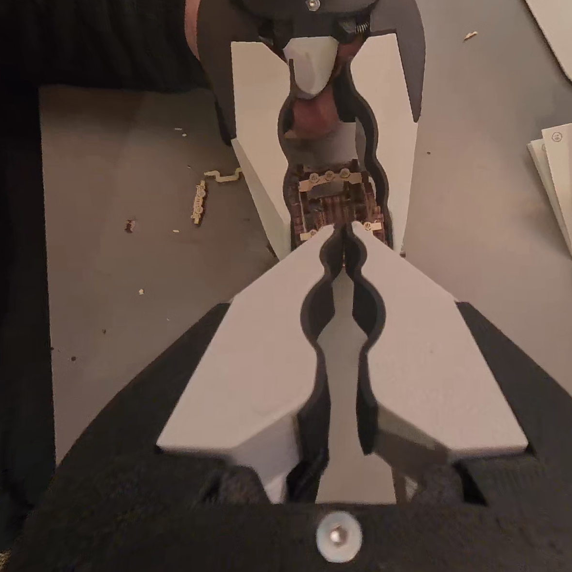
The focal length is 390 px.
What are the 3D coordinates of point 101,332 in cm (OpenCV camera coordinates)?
(-11.2, 2.8, 26.8)

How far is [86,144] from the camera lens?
0.309 m

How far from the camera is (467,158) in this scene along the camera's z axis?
251mm

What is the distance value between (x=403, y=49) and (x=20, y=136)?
0.965 ft

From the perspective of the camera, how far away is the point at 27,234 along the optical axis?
30.2cm

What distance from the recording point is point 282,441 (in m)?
0.070

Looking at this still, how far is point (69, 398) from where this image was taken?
0.261 m

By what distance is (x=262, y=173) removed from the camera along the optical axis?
17.1 cm

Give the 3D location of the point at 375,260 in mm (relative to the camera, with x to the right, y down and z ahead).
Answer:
(27, -8, 108)

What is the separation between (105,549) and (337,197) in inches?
6.84

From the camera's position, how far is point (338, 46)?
0.604 ft

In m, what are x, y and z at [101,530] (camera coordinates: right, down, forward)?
(-0.024, 0.033, 0.060)

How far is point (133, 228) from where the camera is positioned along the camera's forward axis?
0.929ft

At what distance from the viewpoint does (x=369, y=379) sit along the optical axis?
0.075 m
